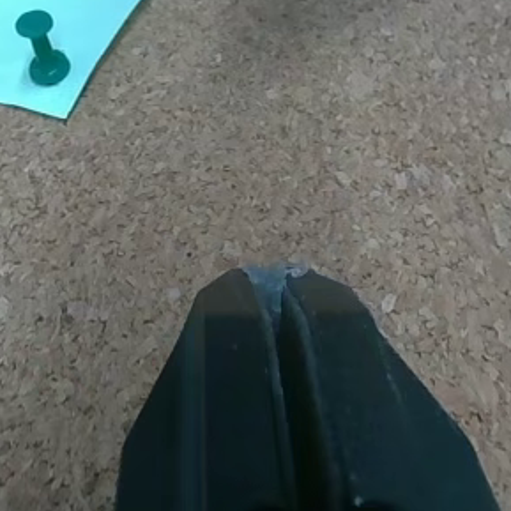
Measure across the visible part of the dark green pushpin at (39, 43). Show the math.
Actual span ≈ 1.4 cm
Edge pixels: (28, 13), (55, 84)
Apparent span = sqrt((55 - 28)^2 + (84 - 13)^2) = 76 px
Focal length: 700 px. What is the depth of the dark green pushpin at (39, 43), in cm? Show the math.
Distance from the camera = focal length * actual span / apparent span = 700 * 1.4 / 76 = 12.9 cm
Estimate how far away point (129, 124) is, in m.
0.128
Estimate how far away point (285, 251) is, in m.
0.110
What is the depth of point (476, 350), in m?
0.099
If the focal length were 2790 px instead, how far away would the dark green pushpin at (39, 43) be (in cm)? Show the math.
Distance from the camera = focal length * actual span / apparent span = 2790 * 1.4 / 76 = 51.4 cm
